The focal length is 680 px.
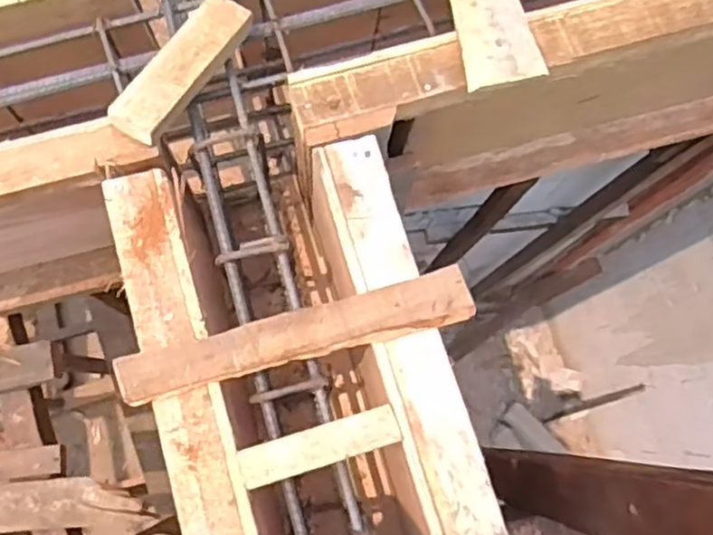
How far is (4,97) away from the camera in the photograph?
755 millimetres

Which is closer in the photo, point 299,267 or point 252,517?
point 252,517

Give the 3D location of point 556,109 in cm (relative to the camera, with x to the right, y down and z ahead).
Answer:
(30.5, -24.6, 108.3)

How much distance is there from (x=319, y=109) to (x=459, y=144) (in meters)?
0.411

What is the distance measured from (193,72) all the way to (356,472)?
0.546 m

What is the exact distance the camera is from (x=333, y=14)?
2.622 feet

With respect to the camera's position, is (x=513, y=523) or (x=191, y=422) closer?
(x=191, y=422)

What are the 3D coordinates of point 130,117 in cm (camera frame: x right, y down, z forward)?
(-22.7, -15.1, 66.4)

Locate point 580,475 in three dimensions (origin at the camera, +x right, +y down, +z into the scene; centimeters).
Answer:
(22.9, 21.5, 74.3)

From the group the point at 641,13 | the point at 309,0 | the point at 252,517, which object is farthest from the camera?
the point at 309,0

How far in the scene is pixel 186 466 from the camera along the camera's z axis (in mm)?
633

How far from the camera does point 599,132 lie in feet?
3.697

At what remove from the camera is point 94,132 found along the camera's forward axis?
0.691 m

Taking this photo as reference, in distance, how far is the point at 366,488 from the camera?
0.910 m

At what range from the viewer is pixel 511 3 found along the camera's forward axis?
2.415ft

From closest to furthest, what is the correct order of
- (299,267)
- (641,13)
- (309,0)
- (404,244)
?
(404,244) → (641,13) → (309,0) → (299,267)

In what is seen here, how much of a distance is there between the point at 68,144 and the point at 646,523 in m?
0.647

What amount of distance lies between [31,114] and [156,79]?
0.364m

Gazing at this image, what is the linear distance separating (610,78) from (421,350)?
1.950 feet

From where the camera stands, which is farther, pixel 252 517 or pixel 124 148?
pixel 124 148

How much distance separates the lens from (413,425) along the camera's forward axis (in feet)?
2.159

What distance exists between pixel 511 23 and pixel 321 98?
0.215 meters

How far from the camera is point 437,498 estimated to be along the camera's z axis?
0.642m
